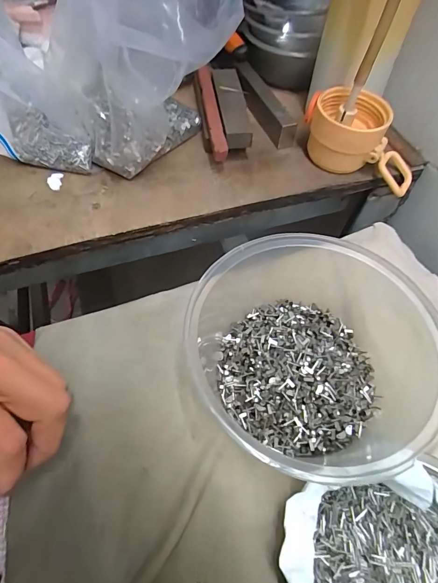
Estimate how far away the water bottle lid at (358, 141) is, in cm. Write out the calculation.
Opposite edges: (314, 93), (402, 196)
True size ≈ 12.1 cm
Size in pixels = √((402 - 314)² + (196 - 93)²) = 135 px
Focal length ≈ 350 px
Depth = focal length · true size / size in pixels = 350 · 12.1 / 135 = 31.4 cm
